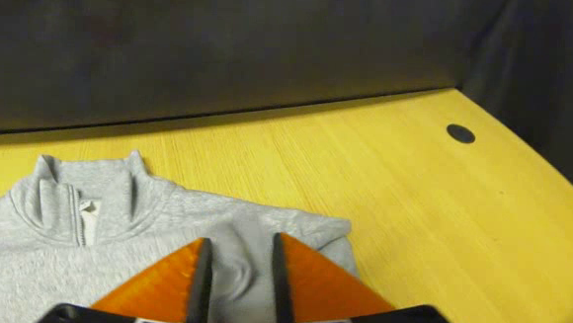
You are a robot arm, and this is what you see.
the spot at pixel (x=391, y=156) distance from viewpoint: 40 cm
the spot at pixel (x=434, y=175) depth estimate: 39 cm
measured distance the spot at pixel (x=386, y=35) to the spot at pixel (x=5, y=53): 48 cm
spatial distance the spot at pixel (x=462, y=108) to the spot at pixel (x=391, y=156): 24 cm
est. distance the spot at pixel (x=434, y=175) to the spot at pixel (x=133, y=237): 36 cm
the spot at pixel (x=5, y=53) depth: 22 cm
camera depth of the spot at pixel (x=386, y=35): 38 cm
